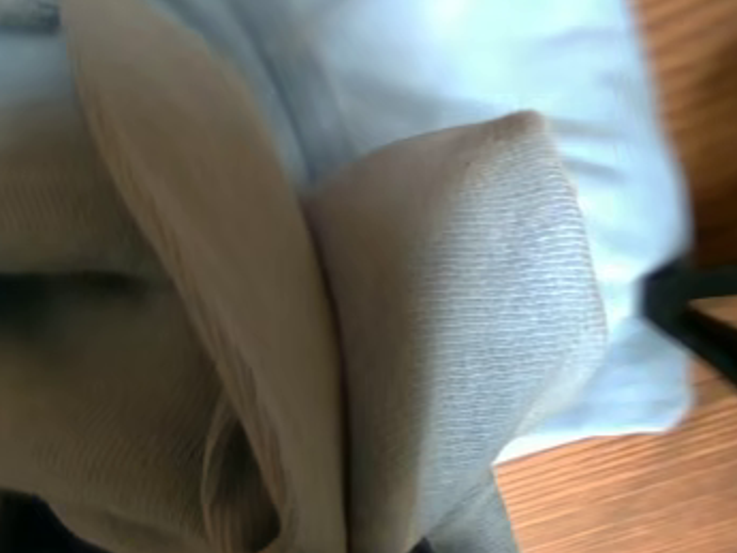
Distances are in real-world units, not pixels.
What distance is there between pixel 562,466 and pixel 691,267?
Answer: around 3.8 inches
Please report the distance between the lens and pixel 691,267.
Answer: around 10.7 inches
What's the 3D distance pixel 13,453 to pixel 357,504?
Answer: around 2.4 inches
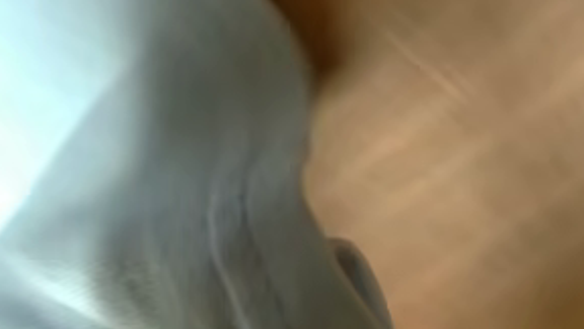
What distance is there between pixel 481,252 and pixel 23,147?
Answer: around 3.5 inches
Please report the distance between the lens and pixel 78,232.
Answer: around 4.8 inches
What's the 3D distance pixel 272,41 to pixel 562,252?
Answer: around 2.8 inches
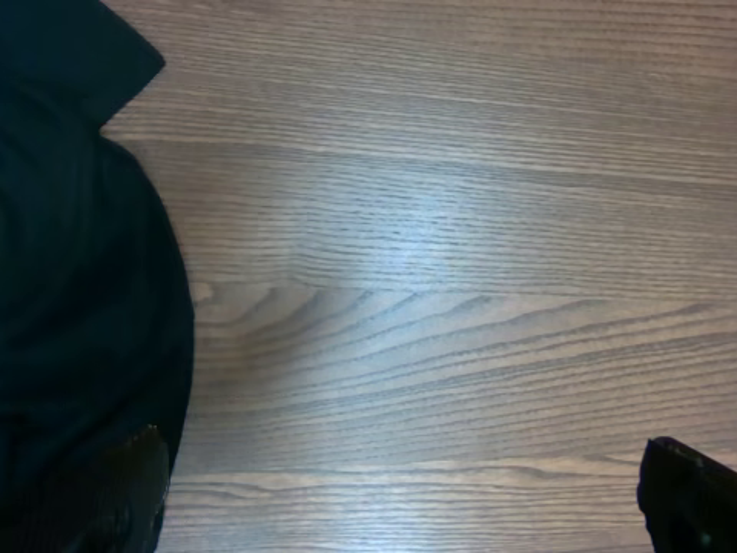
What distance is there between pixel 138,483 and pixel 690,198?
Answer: around 16.4 inches
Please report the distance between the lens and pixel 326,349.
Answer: around 13.2 inches
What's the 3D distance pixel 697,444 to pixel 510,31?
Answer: around 13.9 inches
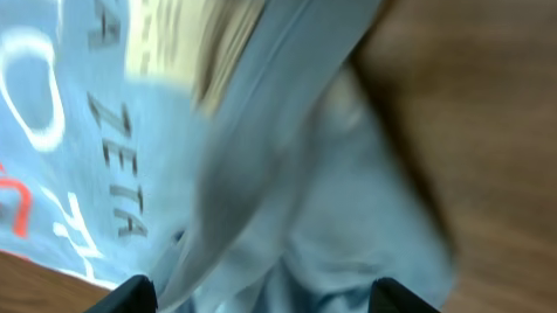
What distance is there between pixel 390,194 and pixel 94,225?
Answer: around 4.6 inches
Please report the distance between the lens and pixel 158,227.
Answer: around 5.4 inches
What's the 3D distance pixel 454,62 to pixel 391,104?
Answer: around 0.9 inches
